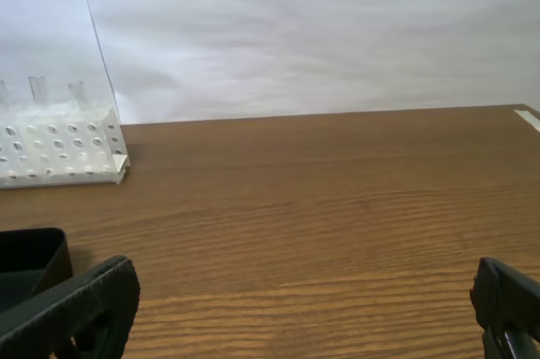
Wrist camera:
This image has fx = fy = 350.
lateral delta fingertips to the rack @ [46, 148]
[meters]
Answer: 0.33 left
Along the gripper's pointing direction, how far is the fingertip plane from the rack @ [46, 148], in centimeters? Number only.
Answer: 27
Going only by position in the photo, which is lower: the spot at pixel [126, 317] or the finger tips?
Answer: the spot at pixel [126, 317]
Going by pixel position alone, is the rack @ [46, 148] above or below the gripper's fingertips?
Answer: above
